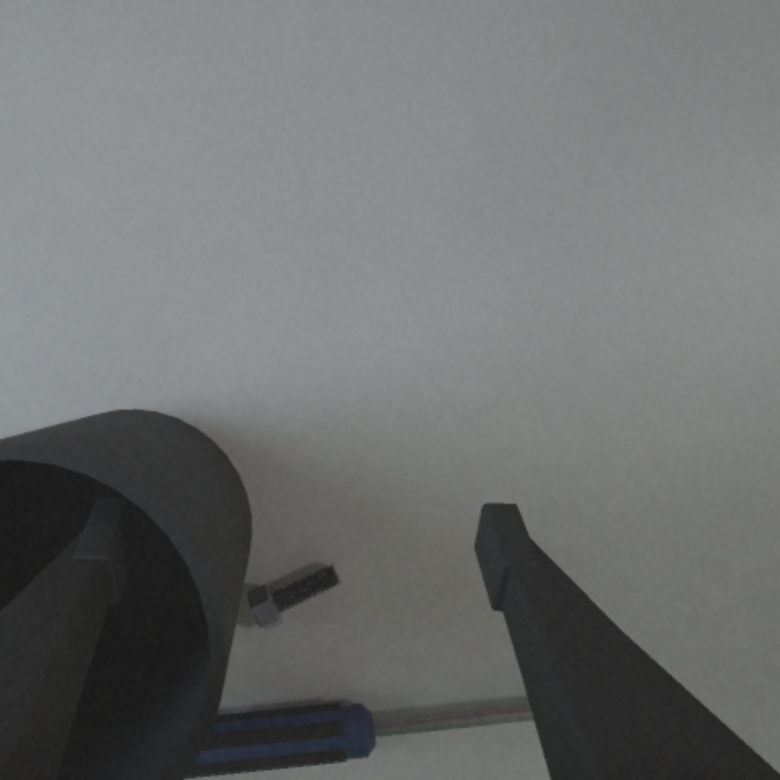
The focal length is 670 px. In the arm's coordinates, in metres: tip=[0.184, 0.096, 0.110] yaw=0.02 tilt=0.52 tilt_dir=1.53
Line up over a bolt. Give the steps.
Bolt: at (290, 595)
Spot straight below the gripper: (299, 468)
Gap right in the picture ~ -0.003 m
Gap up in the picture ~ -0.041 m
Picture right, in the arm's axes = (cos(yaw), sin(yaw)) = (cos(0.02), sin(0.02)) = (1.000, 0.020)
Picture up, in the arm's axes = (-sin(yaw), cos(yaw)) = (-0.020, 1.000)
Move = gap right * picture right + gap up * picture up = -0.003 * (1.000, 0.020) + (-0.041) * (-0.020, 1.000) = (-0.002, -0.041) m
New position = tip + move = (0.184, 0.096) + (-0.002, -0.041) = (0.182, 0.055) m
Distance to move = sqrt((-0.002)**2 + (-0.041)**2) = 0.041 m
Lined up before moving (within 0.02 m)? 0.041 >= 0.02, so no
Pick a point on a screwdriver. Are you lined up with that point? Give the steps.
Screwdriver: at (322, 735)
Spot straight below the gripper: (299, 468)
Gap right in the picture ~ 0.008 m
Gap up in the picture ~ -0.083 m
Picture right, in the arm's axes = (cos(yaw), sin(yaw)) = (cos(0.02), sin(0.02)) = (1.000, 0.020)
Picture up, in the arm's axes = (-sin(yaw), cos(yaw)) = (-0.020, 1.000)
Move = gap right * picture right + gap up * picture up = 0.008 * (1.000, 0.020) + (-0.083) * (-0.020, 1.000) = (0.010, -0.083) m
New position = tip + move = (0.184, 0.096) + (0.010, -0.083) = (0.194, 0.013) m
Distance to move = sqrt(0.010**2 + (-0.083)**2) = 0.084 m
Lined up (within 0.02 m)? 0.084 >= 0.02, so no
